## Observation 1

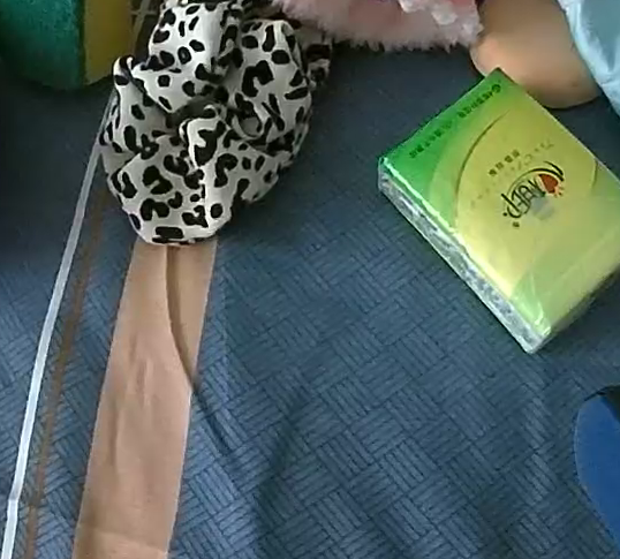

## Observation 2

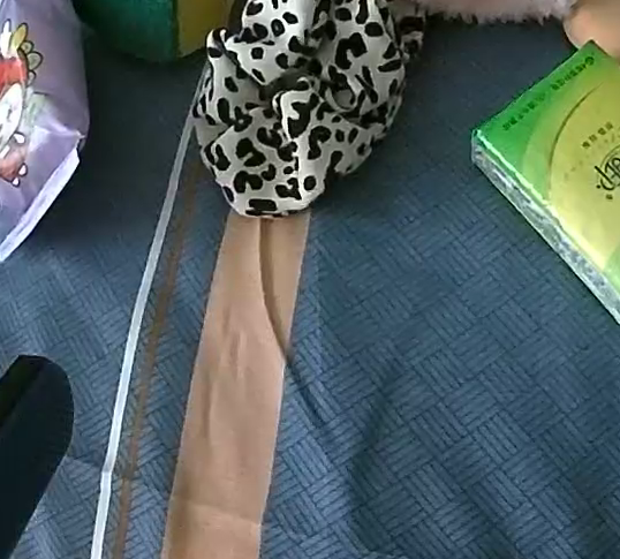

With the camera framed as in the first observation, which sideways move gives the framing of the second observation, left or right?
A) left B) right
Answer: A) left
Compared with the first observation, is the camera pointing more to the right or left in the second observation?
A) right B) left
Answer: B) left
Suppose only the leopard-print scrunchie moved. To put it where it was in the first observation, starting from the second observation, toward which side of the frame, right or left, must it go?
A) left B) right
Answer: A) left
